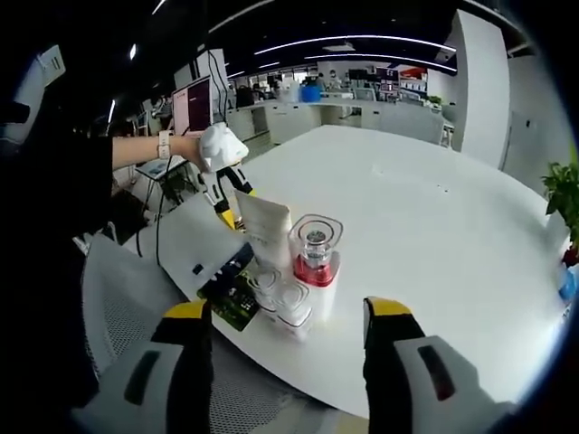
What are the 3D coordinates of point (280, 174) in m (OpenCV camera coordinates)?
(-0.028, -0.135, 0.598)

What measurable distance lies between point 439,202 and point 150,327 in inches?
27.96

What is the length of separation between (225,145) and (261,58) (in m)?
5.822

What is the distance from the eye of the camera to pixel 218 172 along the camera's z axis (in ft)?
1.078

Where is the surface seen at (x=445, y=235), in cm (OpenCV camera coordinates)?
(33.9, 4.2, 30.8)

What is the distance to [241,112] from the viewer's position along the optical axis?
3200 mm

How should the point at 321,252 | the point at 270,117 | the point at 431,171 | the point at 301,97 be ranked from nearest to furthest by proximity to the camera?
the point at 321,252 → the point at 431,171 → the point at 301,97 → the point at 270,117

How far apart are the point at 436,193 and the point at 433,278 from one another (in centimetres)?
30.5

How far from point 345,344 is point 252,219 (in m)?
0.198

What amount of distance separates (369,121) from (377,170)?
1.859 meters

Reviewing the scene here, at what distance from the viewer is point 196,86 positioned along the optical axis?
51.0 cm

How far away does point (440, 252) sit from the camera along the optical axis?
0.279 meters

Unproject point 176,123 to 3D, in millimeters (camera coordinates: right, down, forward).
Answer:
(-499, -415, 671)

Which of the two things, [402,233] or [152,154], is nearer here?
[152,154]

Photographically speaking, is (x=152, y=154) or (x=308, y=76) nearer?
(x=152, y=154)

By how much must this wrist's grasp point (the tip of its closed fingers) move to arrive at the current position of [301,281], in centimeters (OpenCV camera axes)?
(0.0, 0.2, 3.3)

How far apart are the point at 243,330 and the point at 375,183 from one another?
0.480 meters

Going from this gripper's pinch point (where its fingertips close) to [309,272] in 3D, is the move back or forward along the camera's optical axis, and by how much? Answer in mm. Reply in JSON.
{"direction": "forward", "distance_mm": 29}

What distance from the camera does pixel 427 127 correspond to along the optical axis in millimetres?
843

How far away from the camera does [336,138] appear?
0.844m

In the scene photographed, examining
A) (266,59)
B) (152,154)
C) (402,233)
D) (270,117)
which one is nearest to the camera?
(152,154)

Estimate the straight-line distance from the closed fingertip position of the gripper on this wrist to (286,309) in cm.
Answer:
3.6

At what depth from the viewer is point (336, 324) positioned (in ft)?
0.739

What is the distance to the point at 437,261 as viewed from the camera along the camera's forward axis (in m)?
0.266

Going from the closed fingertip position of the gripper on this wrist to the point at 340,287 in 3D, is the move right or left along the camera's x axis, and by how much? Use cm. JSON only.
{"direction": "right", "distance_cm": 6.8}

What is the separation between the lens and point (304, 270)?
0.158m
